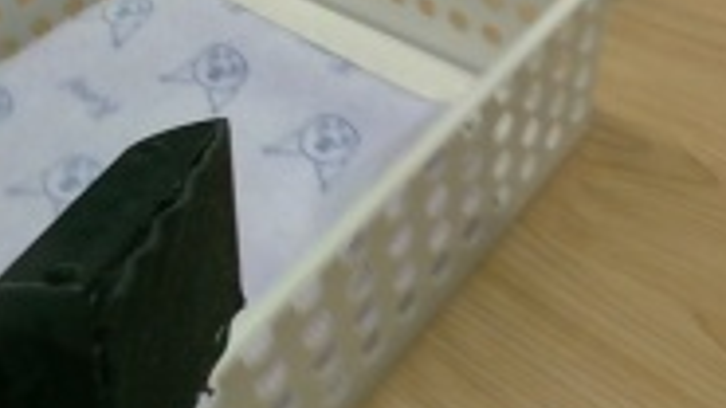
Is the spot at column 508, row 21 less than 19 cm out from the lens? Answer yes or no. No
How much distance separates the camera from the spot at column 41, row 25? Measure in cm. The camera is 33.6 cm from the spot at column 41, row 25.
What's the distance from my viewpoint to the spot at column 84, row 76? Measure in cm. Around 30.2 cm.
Where along the depth axis is the spot at column 382, row 221, counting from the camera? Measure in cm. It's about 19.1 cm away.
Estimate the distance that separates the spot at column 468, row 398 and the spot at column 614, row 233. Measure in cm. It comes to 7.1 cm.
